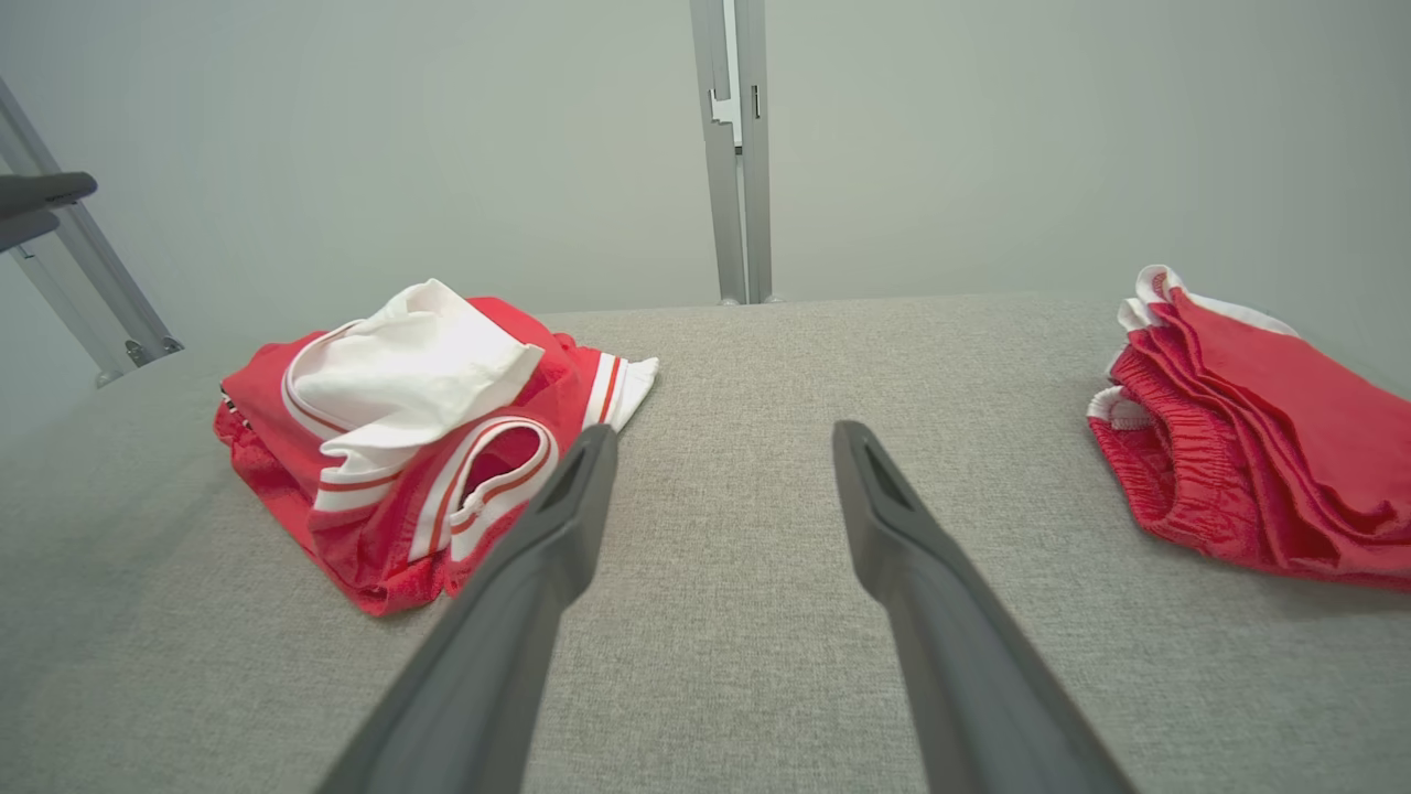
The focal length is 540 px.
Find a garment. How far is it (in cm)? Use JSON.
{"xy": [399, 422], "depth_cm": 22.1}
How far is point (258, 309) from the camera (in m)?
0.862
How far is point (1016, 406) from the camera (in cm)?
30.6
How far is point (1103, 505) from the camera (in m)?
0.243
